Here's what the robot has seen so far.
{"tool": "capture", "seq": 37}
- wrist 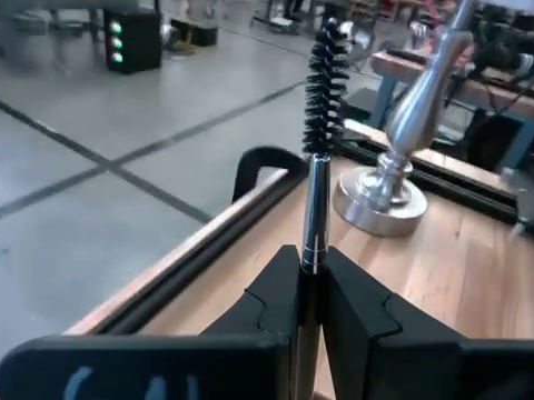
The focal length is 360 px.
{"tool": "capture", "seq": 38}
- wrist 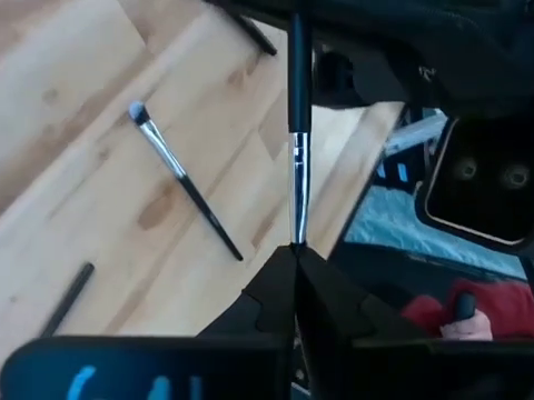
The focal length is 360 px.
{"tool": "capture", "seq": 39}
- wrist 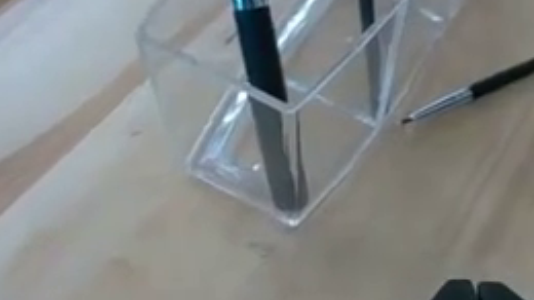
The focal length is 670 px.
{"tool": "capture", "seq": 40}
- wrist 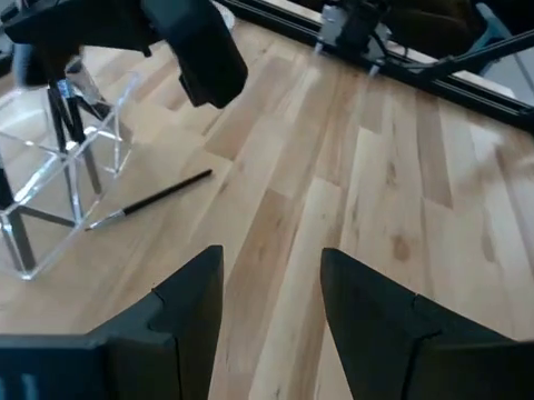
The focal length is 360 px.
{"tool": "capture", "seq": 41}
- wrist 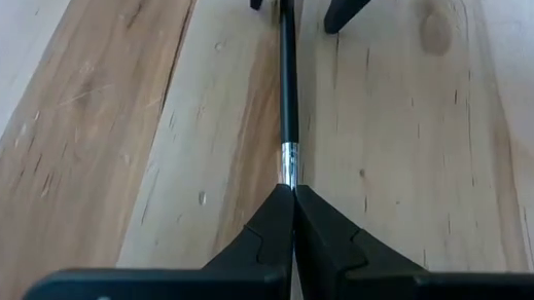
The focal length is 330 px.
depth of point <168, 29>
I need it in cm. 11 centimetres
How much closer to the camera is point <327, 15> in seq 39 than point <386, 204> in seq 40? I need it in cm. 11 centimetres
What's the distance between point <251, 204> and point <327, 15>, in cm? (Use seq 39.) 10 centimetres
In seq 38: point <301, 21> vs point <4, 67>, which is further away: point <4, 67>
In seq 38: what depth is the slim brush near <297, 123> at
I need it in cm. 9 centimetres
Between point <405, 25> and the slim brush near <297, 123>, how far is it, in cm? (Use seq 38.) 3 centimetres
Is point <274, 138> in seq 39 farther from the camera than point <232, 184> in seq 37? no
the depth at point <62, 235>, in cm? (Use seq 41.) 8 centimetres
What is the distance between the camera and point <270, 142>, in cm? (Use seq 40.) 44 centimetres
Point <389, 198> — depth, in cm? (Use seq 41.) 10 centimetres
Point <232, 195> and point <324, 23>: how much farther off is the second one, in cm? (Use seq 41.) 2 centimetres
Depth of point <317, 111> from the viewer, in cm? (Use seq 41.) 11 centimetres
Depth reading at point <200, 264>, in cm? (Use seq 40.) 9 centimetres
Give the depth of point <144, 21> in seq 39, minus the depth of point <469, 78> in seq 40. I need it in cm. -40 centimetres
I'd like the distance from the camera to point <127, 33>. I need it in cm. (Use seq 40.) 21 centimetres
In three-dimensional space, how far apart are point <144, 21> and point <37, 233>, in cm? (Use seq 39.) 10 centimetres
